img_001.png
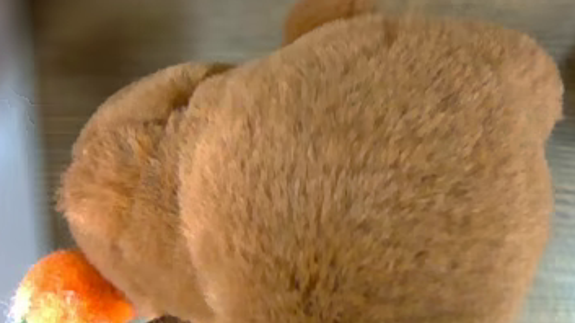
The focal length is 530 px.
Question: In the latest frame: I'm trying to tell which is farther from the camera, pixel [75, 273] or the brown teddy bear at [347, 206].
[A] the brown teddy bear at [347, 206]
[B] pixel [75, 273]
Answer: [B]

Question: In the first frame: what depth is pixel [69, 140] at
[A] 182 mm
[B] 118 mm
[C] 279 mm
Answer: [A]

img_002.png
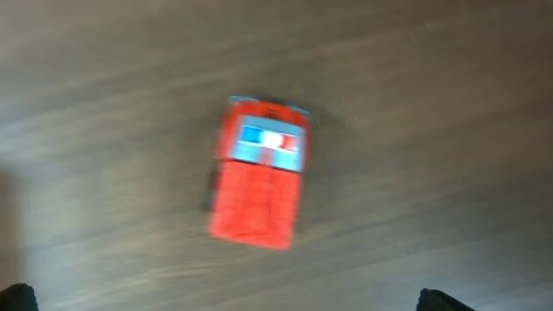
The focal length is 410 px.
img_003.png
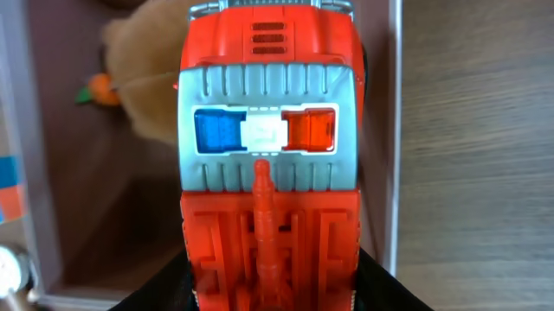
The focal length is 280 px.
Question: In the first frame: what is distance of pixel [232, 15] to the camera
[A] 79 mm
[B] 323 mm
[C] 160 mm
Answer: [C]

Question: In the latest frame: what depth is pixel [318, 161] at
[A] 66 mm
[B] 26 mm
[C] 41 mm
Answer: [A]

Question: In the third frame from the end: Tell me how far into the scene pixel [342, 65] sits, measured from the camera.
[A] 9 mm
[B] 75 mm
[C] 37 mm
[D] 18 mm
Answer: [B]

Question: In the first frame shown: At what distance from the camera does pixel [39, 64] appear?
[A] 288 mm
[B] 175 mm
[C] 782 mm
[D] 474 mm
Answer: [B]

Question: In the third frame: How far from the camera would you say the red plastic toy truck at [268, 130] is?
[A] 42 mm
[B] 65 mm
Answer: [B]

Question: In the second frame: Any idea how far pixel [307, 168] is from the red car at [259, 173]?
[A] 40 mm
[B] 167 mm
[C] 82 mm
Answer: [C]

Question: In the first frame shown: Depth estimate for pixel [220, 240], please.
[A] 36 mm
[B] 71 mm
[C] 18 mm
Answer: [B]

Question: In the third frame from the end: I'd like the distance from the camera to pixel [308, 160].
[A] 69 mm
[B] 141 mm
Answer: [A]

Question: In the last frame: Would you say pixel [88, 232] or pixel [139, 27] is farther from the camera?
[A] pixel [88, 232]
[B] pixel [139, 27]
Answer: [A]

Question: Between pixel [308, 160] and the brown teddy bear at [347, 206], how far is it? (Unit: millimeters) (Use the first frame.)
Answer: 8 mm

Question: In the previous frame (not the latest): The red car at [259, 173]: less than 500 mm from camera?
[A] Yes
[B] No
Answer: [A]

